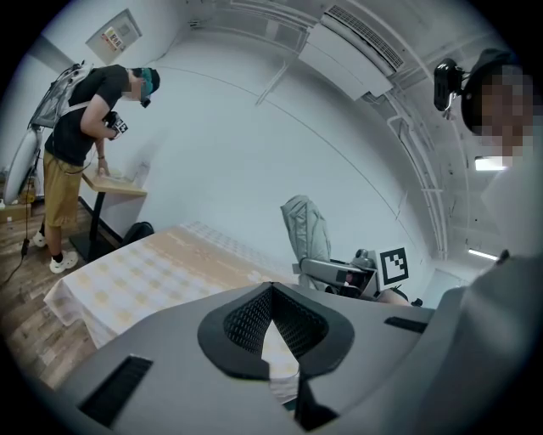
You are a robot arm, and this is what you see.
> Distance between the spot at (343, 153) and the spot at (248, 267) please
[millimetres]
1512 mm
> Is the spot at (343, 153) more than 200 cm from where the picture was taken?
no
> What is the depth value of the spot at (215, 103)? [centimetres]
96.4 cm
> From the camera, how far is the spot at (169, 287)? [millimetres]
302 mm
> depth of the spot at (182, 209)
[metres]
1.048 m
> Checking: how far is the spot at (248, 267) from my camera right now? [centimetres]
75.6 cm
